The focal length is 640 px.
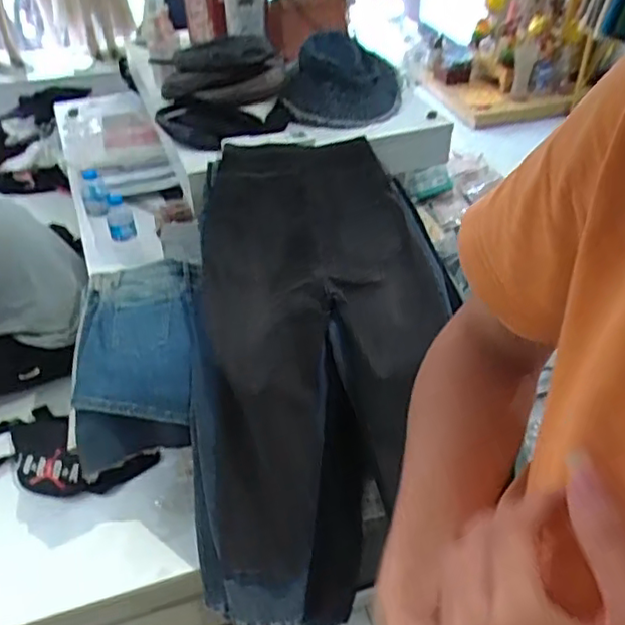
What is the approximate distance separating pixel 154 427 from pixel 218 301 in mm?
278

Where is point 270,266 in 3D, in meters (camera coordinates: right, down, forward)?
(-0.083, -0.091, 1.265)

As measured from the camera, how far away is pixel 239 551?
1.17 meters

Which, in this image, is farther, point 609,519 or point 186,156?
point 186,156

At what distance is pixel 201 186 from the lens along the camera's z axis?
4.153 feet

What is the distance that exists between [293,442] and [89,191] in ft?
2.31

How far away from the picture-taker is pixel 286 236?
123.9cm

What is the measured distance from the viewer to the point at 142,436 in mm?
1173

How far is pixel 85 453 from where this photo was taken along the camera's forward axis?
1163mm

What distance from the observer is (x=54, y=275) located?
4.937 feet

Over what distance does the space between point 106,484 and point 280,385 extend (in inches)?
19.46

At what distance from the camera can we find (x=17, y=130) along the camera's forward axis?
235.5 centimetres

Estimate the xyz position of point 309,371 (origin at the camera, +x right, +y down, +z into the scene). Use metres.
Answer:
(-0.004, 0.105, 1.138)

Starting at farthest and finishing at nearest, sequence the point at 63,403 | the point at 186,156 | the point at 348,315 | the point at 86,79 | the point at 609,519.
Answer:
1. the point at 86,79
2. the point at 63,403
3. the point at 186,156
4. the point at 348,315
5. the point at 609,519

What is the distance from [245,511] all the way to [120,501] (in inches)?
13.06

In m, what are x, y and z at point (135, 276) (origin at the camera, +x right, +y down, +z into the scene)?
(-0.369, -0.074, 1.323)

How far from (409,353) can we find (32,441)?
878 mm

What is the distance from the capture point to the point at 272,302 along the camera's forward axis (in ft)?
4.28

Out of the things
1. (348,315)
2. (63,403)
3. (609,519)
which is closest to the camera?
(609,519)

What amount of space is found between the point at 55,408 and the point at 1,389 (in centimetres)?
13.1

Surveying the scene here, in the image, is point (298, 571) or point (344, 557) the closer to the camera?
point (298, 571)

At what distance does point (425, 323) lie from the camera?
128.3cm
